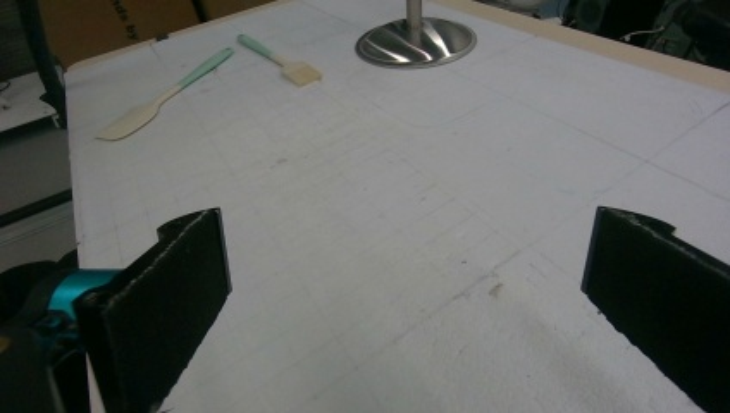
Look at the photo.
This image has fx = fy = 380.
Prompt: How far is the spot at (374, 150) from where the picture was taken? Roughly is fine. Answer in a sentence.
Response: The range from the camera to the spot at (374, 150) is 12 inches.

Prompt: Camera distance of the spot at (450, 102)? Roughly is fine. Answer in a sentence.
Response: Measured from the camera, the spot at (450, 102) is 14 inches away.

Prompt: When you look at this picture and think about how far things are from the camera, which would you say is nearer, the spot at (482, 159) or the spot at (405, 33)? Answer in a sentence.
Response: Of the two, the spot at (482, 159) and the spot at (405, 33), the one nearest the camera is the spot at (482, 159).

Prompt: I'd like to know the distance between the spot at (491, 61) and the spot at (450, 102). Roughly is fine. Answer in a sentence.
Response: distance from the spot at (491, 61) to the spot at (450, 102) is roughly 4 inches

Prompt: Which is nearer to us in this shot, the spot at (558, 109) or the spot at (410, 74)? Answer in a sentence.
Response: In the comparison between the spot at (558, 109) and the spot at (410, 74), the closer to the camera is the spot at (558, 109).

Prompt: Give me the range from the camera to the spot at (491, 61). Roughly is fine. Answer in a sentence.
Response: Measured from the camera, the spot at (491, 61) is 16 inches away.

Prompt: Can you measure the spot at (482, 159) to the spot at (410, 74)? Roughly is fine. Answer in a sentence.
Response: From the spot at (482, 159) to the spot at (410, 74) it is 6 inches.

